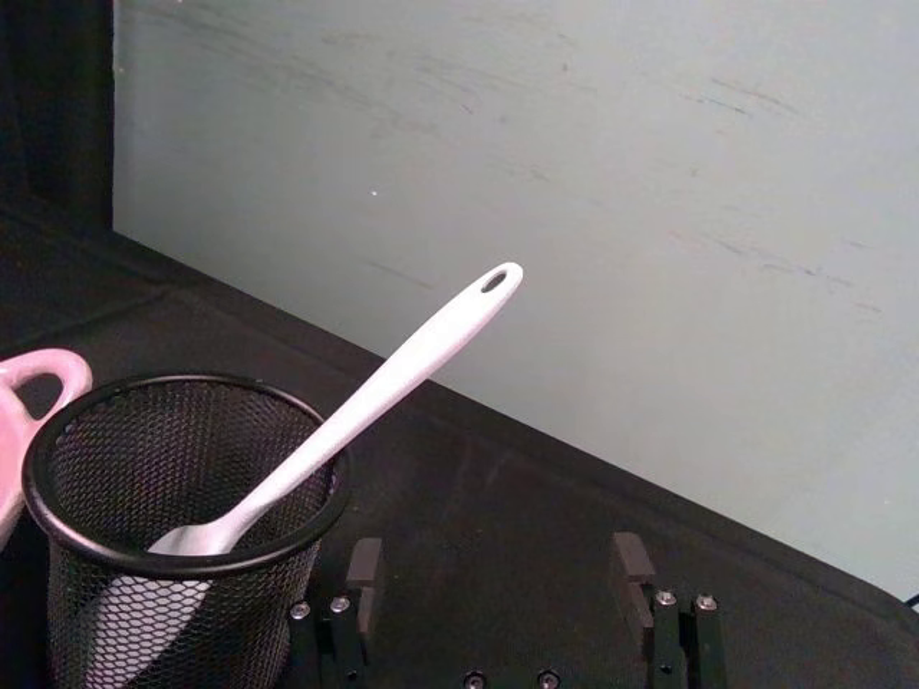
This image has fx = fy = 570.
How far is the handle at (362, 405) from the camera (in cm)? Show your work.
Real size ≈ 13.8 cm
Endpoints: (233, 519), (520, 268)
Size in the image = sqrt((520 - 233)^2 + (519 - 268)^2) = 381 px
Distance = focal length * real size / size in the image = 570 * 13.8 / 381 = 20.6 cm
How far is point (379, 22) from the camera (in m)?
0.66
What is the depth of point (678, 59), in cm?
57.9
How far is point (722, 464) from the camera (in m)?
0.73
